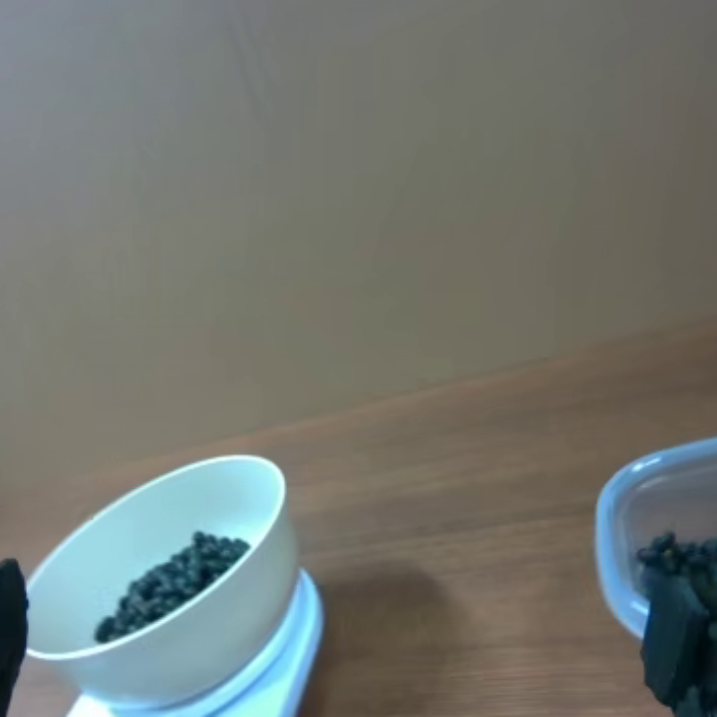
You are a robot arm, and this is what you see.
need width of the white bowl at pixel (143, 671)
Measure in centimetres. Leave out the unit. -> 13.0
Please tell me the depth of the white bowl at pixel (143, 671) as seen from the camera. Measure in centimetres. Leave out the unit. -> 31.1
